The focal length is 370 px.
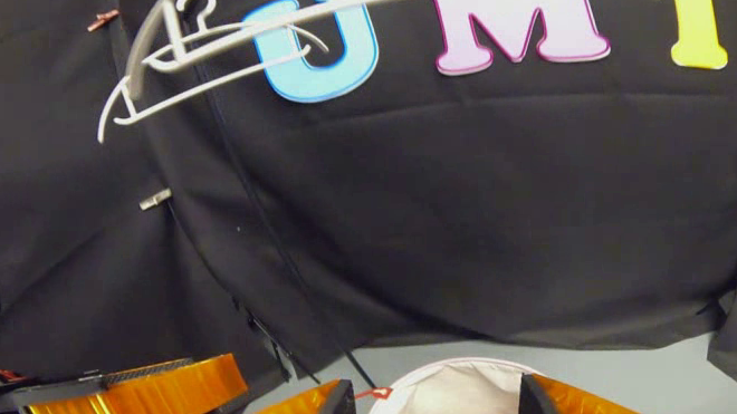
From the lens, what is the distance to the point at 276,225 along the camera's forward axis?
1.06 m

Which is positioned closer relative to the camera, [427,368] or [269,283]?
[427,368]

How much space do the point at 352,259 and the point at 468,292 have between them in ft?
1.19

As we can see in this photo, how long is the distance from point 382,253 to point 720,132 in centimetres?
96.1

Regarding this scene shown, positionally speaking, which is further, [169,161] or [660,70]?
[169,161]

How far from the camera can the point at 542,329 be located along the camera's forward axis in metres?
1.00

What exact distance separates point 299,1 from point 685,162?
3.118ft

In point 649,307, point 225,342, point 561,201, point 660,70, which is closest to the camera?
point 660,70

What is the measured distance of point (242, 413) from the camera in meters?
1.20

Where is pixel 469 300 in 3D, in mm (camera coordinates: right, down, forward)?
(300, 322, 1011)

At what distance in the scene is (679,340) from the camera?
0.75 metres

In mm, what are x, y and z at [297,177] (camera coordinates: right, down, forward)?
(-188, -87, 925)

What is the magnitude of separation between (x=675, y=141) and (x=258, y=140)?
3.291 ft

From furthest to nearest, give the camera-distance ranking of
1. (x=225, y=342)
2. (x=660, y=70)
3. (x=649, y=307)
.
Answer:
1. (x=225, y=342)
2. (x=649, y=307)
3. (x=660, y=70)

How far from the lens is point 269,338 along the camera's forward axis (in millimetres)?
1292

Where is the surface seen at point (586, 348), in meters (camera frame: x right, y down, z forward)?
(0.698, 0.527, 0.918)

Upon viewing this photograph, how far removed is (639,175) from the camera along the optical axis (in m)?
0.63

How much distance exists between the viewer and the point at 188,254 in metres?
1.07

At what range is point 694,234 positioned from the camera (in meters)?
0.65

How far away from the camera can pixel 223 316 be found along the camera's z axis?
116.4cm

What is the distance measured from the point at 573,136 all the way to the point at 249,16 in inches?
30.99

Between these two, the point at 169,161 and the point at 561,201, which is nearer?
the point at 561,201

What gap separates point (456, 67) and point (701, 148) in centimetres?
59.9
